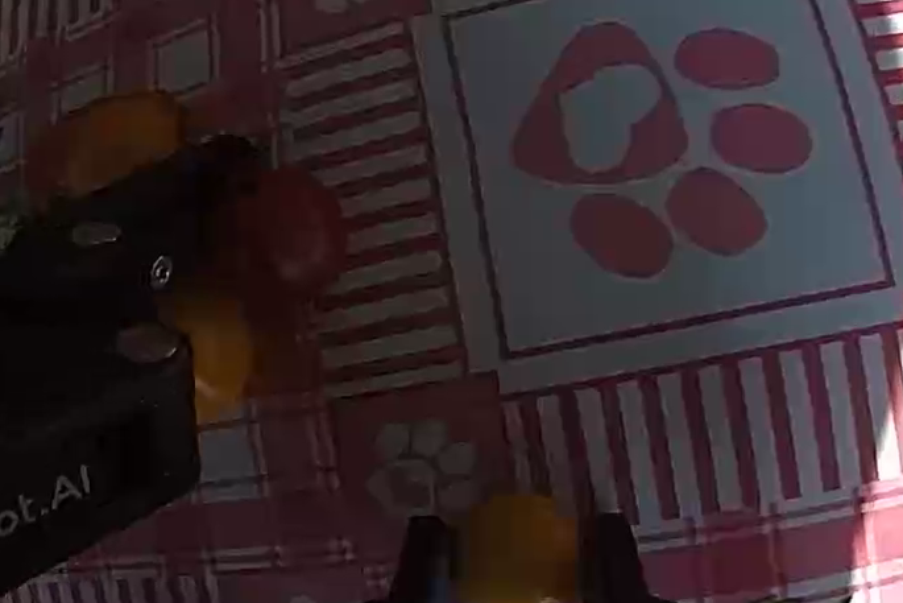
Turned upside down by a half turn, would the image show the red tomato at [286, 221] in its right half?
Yes.
If a caption for this image read 'the red tomato at [286, 221] is on the right, the yellow fruit at [514, 542] is on the left', would the caption contain an error?
Yes.
